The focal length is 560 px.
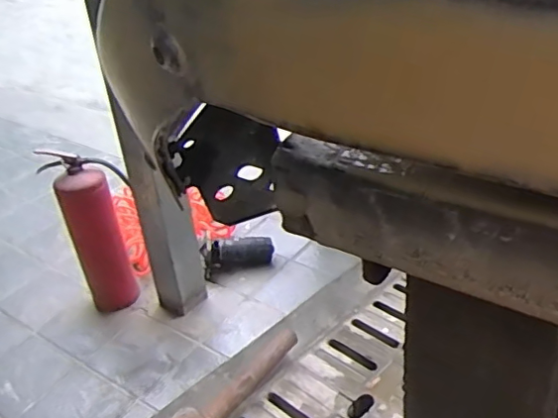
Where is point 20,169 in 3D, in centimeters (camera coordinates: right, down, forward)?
(-108.5, -16.4, 237.1)

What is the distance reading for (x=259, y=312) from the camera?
58.22 inches

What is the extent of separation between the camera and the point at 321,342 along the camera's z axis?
1.463m

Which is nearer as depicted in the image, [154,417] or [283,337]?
[154,417]

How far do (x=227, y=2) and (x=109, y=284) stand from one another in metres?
1.522

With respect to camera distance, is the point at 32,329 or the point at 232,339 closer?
the point at 232,339

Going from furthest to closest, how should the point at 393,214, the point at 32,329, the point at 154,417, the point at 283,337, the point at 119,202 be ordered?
the point at 119,202 → the point at 32,329 → the point at 283,337 → the point at 154,417 → the point at 393,214

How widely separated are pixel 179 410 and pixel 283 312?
1.332 ft

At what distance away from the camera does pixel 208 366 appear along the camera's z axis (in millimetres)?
1355

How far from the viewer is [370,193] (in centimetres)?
17.5

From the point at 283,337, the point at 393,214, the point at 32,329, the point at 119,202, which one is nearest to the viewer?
the point at 393,214

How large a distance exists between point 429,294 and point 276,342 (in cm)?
118.8

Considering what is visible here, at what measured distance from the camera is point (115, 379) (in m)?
1.364

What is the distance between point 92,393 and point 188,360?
0.779 feet

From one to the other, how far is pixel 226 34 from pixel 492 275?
4.28 inches

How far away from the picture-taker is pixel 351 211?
18.3cm

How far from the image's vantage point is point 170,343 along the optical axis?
1455 mm

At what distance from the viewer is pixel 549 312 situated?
154 millimetres

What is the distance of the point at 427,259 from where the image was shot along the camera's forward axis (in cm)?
17.1

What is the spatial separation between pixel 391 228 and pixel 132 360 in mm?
1382

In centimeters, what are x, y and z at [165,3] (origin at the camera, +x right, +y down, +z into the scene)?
(-3.8, -6.9, 19.1)

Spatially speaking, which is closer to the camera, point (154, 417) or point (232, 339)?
point (154, 417)

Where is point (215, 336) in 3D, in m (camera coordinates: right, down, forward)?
(-0.162, 0.326, 1.432)
